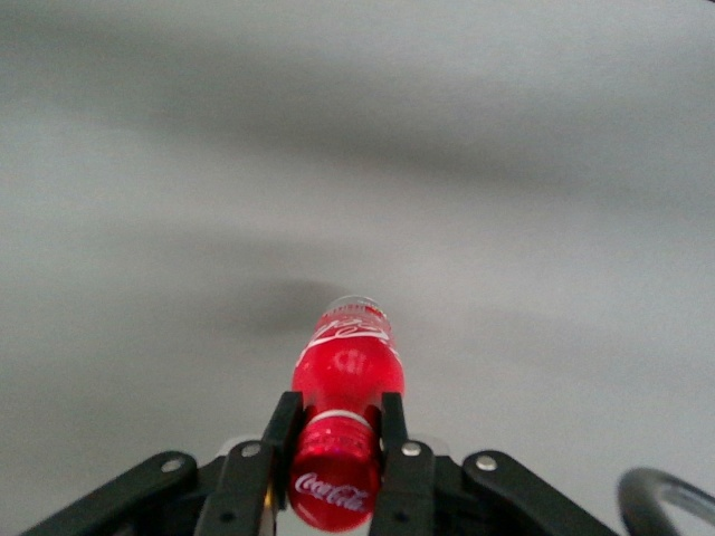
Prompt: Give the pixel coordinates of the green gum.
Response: I don't see any green gum in this image.

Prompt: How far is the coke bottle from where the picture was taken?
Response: Somewhere near 15.7 cm.

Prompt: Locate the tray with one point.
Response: I can't tell, because I don't see any tray.

